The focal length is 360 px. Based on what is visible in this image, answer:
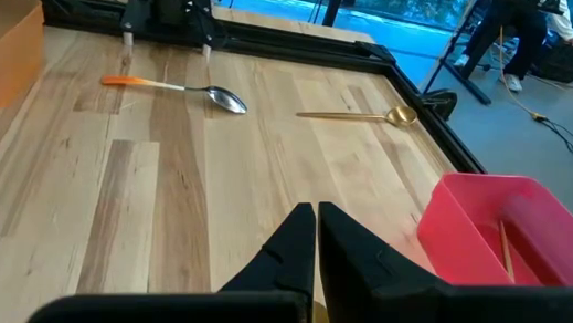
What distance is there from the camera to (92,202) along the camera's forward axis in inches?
11.28

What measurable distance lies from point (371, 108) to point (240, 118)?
0.208 metres

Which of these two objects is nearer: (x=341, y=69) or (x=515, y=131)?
(x=341, y=69)

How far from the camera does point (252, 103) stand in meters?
0.456

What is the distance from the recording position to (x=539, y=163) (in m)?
2.422

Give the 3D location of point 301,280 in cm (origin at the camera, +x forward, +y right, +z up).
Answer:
(6.2, 0.3, -2.0)

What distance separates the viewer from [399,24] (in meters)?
3.340

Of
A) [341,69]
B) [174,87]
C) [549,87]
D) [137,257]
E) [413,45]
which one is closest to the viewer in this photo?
[137,257]

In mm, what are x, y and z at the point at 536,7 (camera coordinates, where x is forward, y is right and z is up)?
(2452, 1725, 1066)

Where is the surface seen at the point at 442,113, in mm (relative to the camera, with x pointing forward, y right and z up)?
(560, 244, 75)

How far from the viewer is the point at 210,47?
51.5 centimetres

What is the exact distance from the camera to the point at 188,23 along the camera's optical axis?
51.2 centimetres

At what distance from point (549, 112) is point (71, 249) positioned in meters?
3.847

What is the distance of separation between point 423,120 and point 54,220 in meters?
0.471

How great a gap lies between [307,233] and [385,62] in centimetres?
60.2

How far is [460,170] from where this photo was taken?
1.496 ft

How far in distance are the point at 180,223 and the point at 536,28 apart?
369.6cm

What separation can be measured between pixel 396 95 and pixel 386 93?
17 millimetres

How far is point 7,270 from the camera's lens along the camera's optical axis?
0.232 m

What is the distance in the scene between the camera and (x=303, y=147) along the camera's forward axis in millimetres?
413

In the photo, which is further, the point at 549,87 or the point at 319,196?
the point at 549,87

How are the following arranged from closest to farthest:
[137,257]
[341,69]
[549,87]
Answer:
1. [137,257]
2. [341,69]
3. [549,87]
